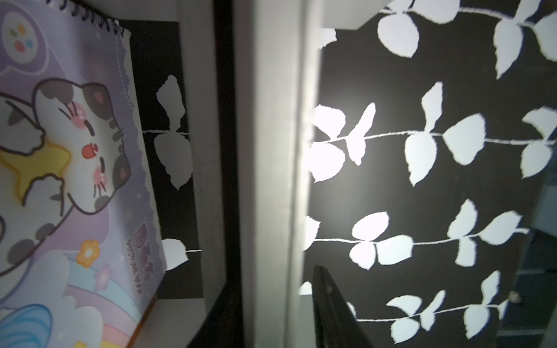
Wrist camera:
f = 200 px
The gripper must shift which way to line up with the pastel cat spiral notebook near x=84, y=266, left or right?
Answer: Left, judging by the image.
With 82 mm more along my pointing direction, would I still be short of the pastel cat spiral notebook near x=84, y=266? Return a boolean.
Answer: False
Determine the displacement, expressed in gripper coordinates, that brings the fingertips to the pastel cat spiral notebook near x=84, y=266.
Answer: Go 146 mm left, 43 mm down and 40 mm forward.
